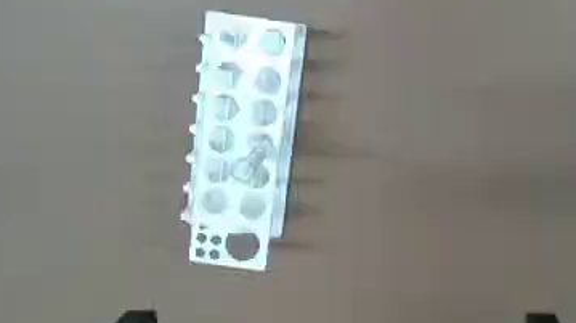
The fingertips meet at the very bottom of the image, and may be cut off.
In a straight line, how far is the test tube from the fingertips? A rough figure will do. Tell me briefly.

40 cm, roughly.

